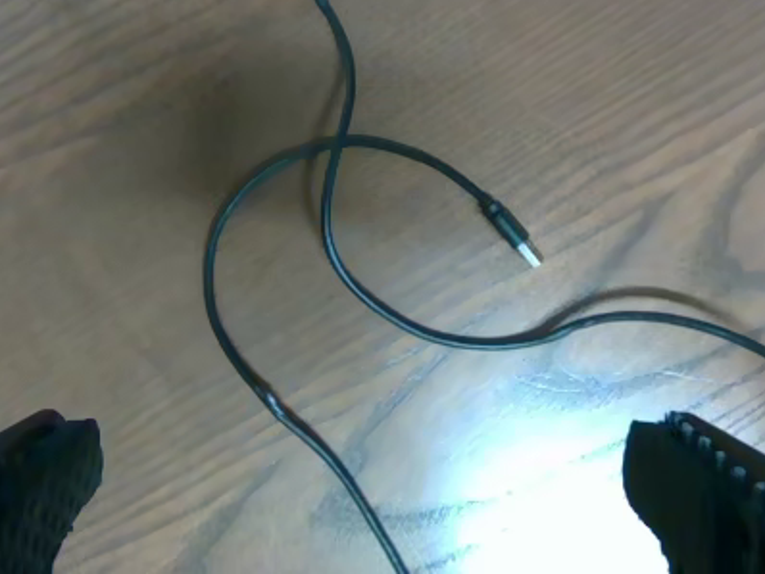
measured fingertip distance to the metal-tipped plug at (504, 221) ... 21.4 cm
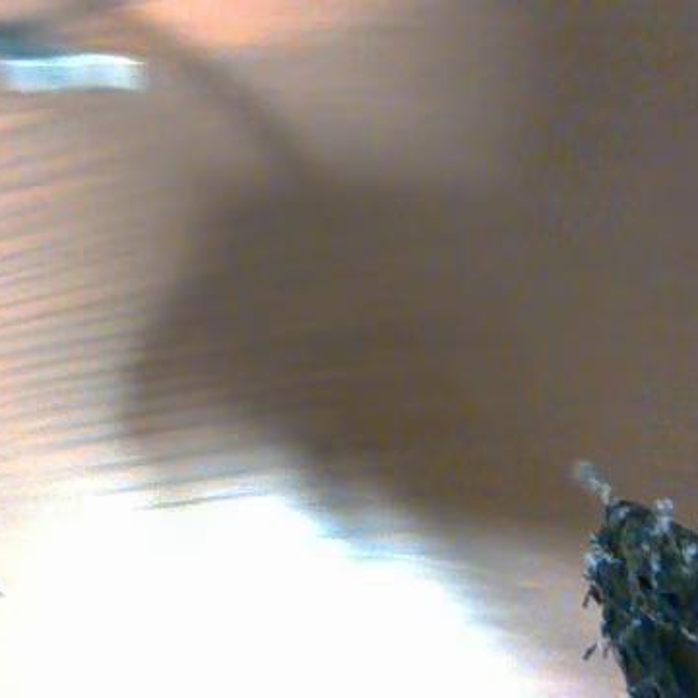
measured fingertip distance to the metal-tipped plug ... 11.7 cm
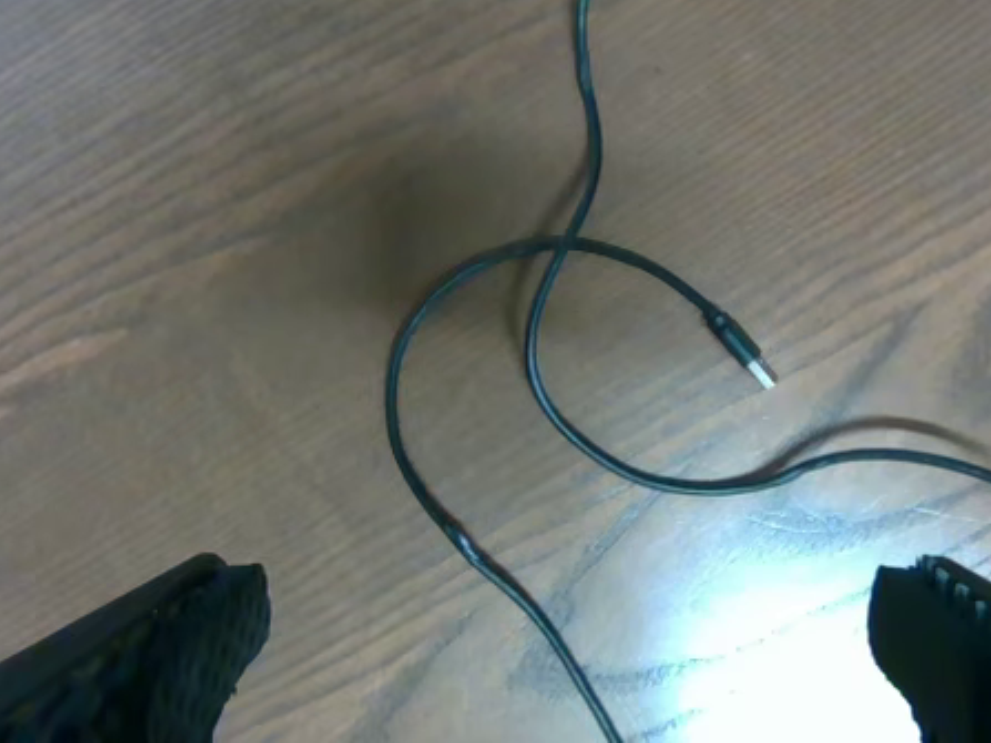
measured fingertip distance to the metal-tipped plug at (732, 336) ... 21.4 cm
